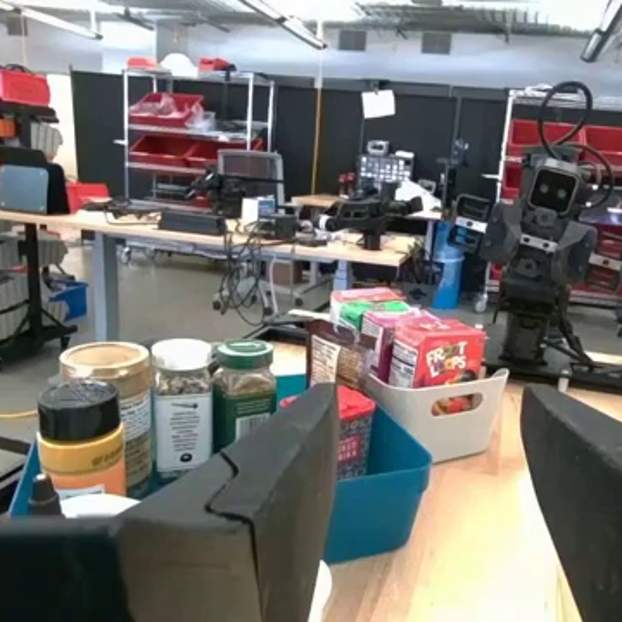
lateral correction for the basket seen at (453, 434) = right
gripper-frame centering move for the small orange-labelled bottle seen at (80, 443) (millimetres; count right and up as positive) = -187, -124
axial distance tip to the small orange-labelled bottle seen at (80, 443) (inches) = 7
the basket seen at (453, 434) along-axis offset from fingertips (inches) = 14
